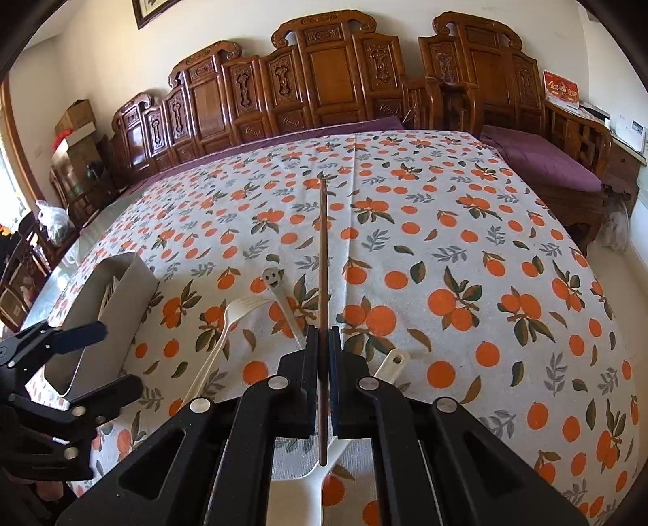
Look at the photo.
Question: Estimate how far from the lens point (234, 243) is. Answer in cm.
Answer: 30 cm or so.

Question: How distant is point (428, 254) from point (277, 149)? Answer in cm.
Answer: It comes to 49 cm.

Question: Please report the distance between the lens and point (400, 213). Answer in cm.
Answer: Its depth is about 28 cm.

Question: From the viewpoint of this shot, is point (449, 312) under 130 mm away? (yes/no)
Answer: No.

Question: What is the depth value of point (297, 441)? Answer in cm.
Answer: 14 cm.

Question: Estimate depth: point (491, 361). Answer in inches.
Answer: Its depth is about 6 in.

